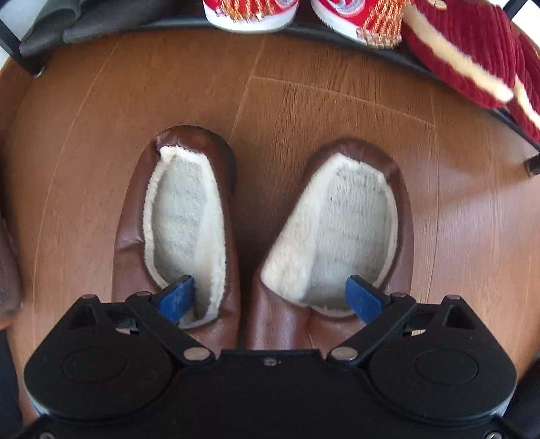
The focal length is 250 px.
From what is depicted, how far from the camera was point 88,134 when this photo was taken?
191 millimetres

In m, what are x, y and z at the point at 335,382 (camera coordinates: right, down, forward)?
(0.014, 0.036, 0.048)

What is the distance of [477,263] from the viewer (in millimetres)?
182

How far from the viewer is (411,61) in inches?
5.91

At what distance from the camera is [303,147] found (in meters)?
0.192

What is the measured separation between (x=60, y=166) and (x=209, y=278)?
0.693 ft

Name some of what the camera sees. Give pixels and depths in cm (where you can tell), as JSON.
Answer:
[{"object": "dark red knitted slippers", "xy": [473, 57]}, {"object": "wooden floor", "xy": [337, 101], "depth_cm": 19.9}, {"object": "red booties", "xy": [249, 13], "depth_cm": 12.2}]

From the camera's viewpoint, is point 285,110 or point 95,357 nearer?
point 95,357

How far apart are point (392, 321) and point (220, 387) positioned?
0.179 ft

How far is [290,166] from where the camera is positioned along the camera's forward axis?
18.9 cm

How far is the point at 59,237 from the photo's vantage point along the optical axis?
0.578ft

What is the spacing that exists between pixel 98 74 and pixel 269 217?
26.3cm

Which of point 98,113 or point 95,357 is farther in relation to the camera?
point 98,113

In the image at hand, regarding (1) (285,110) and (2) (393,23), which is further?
(1) (285,110)

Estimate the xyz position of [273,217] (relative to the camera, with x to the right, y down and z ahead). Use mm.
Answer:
(0, -4, 183)

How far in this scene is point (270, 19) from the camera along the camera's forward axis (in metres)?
0.131

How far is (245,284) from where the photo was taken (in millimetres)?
176

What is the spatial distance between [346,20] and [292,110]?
90 millimetres
